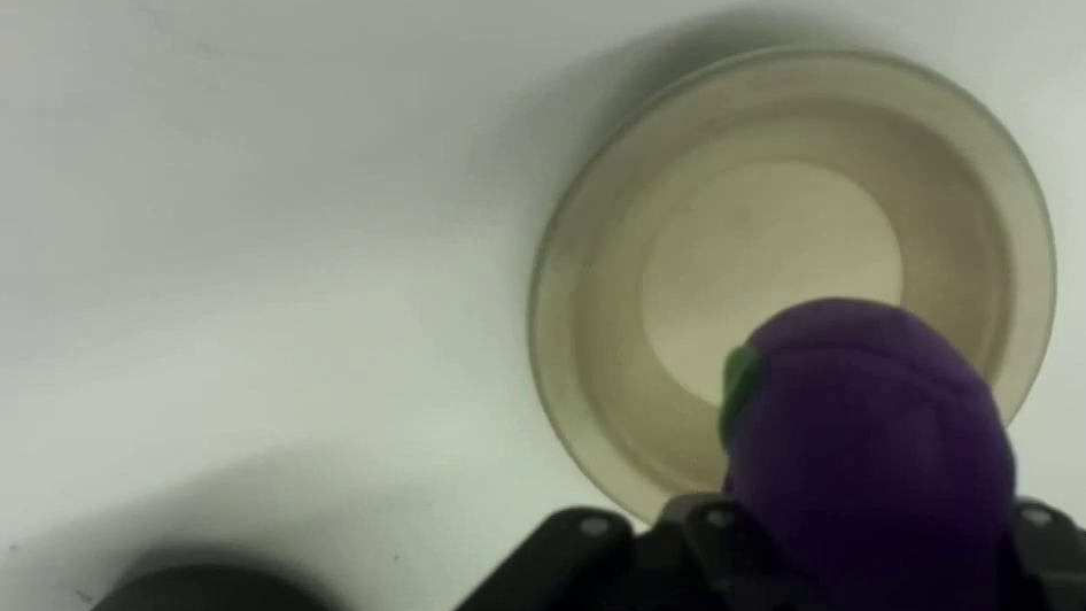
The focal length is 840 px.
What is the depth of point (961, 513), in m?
0.126
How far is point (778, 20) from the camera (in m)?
0.251
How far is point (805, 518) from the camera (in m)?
0.125
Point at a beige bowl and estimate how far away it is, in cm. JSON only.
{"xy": [812, 177], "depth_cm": 27.0}
